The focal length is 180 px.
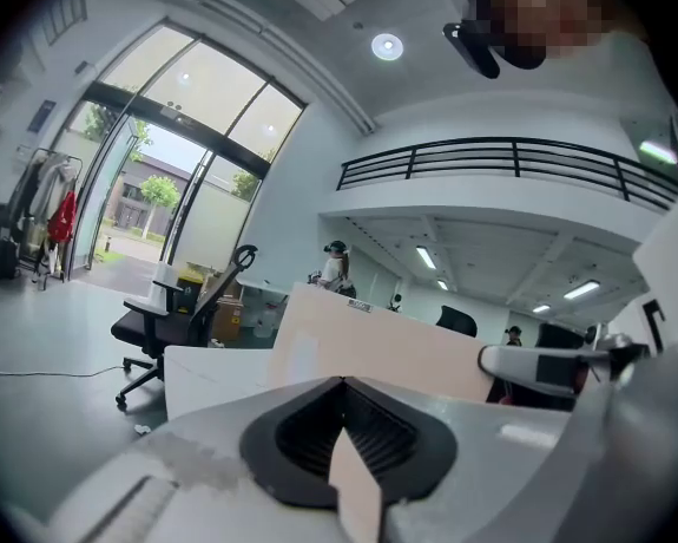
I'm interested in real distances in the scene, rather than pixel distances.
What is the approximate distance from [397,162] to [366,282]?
118.45 inches

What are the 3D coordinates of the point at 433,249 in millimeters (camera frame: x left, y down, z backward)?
(-1934, -472, -3418)

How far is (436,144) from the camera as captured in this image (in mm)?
2195

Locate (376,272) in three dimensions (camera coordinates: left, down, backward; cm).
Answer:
(-108.0, 1.1, -502.4)

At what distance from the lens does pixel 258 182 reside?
2.70m

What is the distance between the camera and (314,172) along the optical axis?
308.9cm

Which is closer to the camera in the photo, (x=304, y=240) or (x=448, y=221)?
(x=448, y=221)

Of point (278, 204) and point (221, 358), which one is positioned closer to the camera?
point (221, 358)

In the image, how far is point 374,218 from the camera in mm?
3299

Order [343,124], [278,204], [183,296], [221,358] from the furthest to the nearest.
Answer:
1. [343,124]
2. [278,204]
3. [183,296]
4. [221,358]

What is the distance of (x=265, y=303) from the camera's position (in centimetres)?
248.6

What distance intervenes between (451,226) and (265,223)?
289.4 centimetres

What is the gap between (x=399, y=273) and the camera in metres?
5.41

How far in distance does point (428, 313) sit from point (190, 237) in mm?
5836

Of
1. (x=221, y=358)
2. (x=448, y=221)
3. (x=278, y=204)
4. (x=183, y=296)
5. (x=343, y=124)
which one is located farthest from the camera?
(x=343, y=124)

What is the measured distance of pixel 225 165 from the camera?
2.30m

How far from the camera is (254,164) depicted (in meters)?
2.53

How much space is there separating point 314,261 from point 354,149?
2646mm

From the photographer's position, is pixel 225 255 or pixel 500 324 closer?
pixel 225 255

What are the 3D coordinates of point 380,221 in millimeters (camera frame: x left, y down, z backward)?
(-786, -966, -3320)

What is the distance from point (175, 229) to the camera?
1.97 meters

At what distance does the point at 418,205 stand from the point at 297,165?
214.7cm

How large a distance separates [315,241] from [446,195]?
2.29 meters
